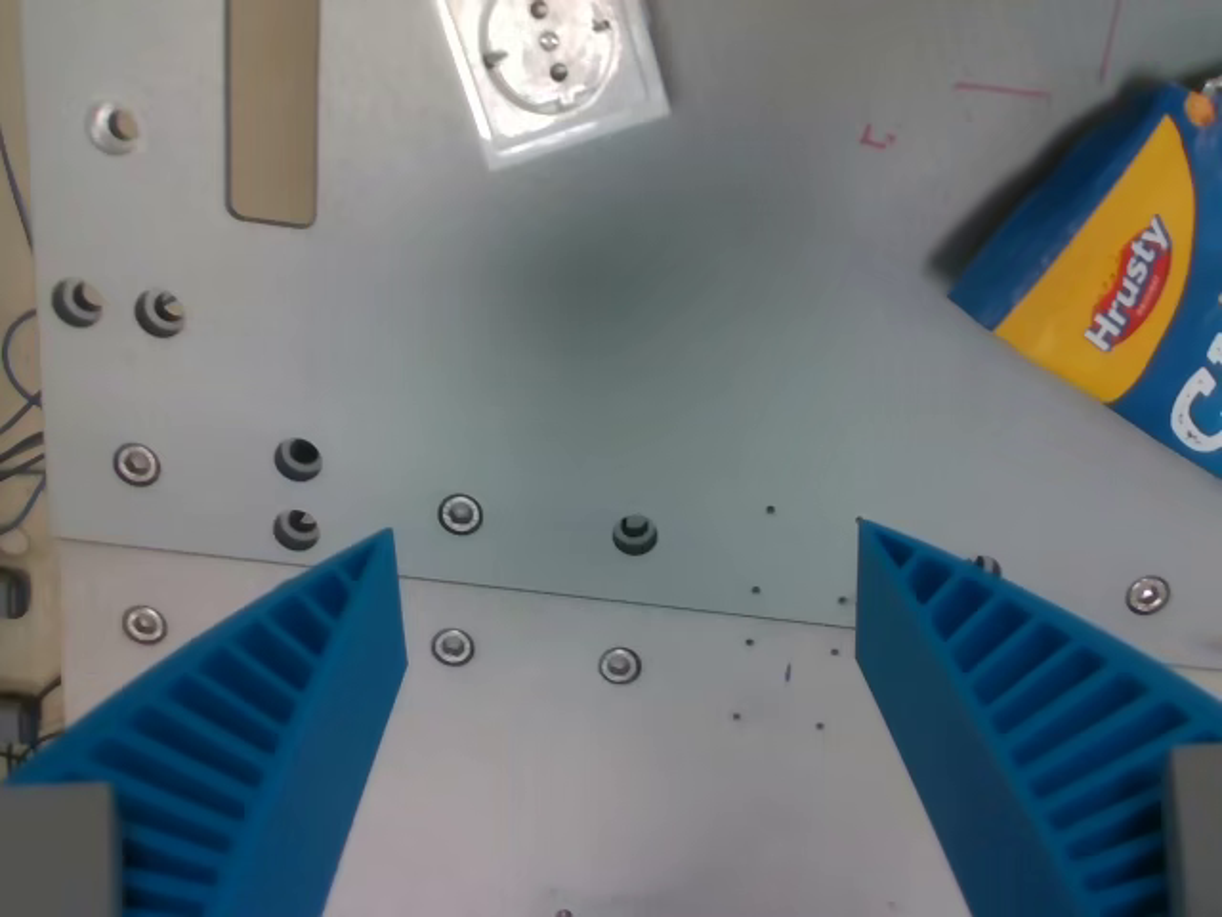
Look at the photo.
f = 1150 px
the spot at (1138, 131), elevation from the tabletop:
2.9 centimeters
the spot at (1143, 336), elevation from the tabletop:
3.2 centimeters
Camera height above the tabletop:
42.2 centimeters
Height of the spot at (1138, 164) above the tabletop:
3.1 centimeters
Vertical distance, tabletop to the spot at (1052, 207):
2.7 centimeters
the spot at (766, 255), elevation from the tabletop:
0.0 centimeters
